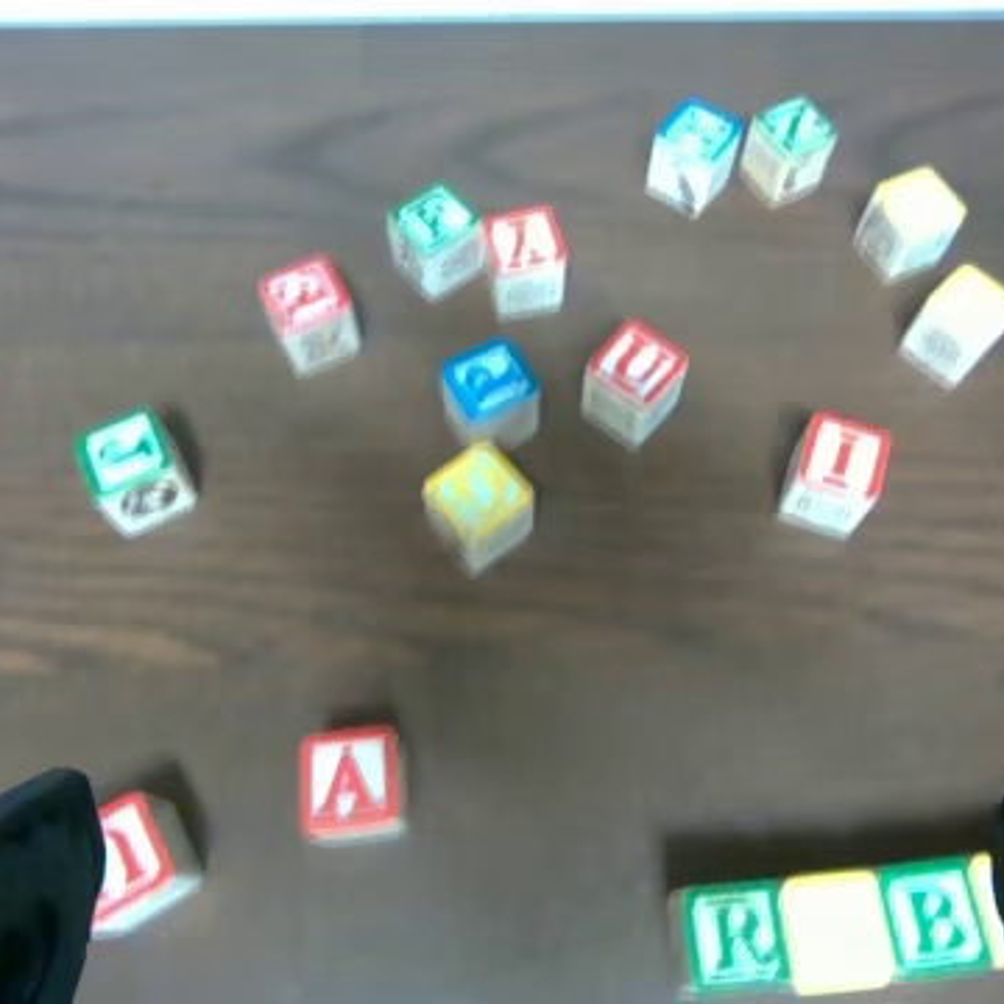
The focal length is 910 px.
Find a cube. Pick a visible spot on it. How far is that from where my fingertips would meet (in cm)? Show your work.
Where the fingertips would meet: at (530, 824), depth ≈ 9.5 cm
Cube: at (350, 787), depth ≈ 28.4 cm
Forward = object depth - fingertip depth = 28.4 - 9.5 = 18.9 cm
Right of the fingertips ≈ -5.8 cm
Down from the fingertips ≈ 5.5 cm
Straight-line distance = sqrt(forward^2 + right^2 + down^2) = sqrt(18.9^2 + (-5.8)^2 + 5.5^2) = 20.5 cm
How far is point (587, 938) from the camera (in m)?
0.29
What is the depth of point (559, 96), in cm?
45.9
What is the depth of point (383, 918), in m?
0.30
